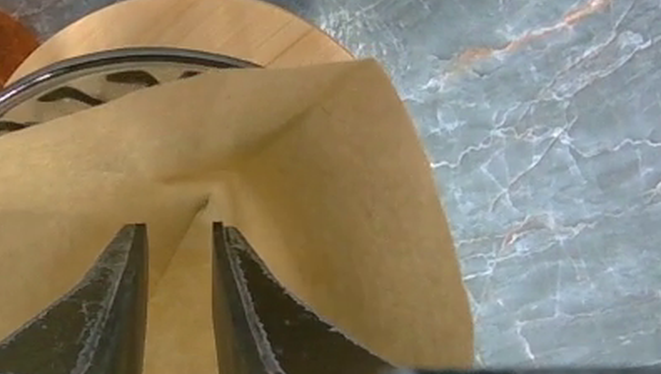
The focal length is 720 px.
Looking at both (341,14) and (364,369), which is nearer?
(364,369)

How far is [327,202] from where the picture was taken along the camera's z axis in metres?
0.120

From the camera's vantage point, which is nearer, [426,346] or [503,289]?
[426,346]

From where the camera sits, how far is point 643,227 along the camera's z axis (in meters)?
0.363

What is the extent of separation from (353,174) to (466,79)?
0.753 feet

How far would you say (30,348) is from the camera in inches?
3.17

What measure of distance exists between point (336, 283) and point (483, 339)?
27.0 centimetres

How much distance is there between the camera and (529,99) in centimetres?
33.6

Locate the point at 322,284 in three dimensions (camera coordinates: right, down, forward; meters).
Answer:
(-0.002, 0.017, 0.128)

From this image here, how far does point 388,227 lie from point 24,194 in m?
0.057

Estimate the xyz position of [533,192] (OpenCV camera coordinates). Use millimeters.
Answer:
(90, 2, 352)

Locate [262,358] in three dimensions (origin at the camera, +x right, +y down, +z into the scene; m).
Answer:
(-0.008, 0.019, 0.081)

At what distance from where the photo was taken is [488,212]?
0.353 m

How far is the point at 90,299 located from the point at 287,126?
0.042 metres

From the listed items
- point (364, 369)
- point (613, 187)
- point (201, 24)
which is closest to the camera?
point (364, 369)

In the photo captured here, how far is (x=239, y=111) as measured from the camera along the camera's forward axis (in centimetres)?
10.9

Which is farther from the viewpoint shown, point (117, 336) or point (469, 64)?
point (469, 64)

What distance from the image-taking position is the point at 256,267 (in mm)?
116

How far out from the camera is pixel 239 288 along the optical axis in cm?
10.6

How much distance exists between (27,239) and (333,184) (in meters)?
0.052

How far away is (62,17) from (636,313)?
30.3 centimetres

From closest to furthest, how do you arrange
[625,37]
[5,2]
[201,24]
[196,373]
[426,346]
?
[426,346], [196,373], [201,24], [5,2], [625,37]

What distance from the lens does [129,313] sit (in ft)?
0.307
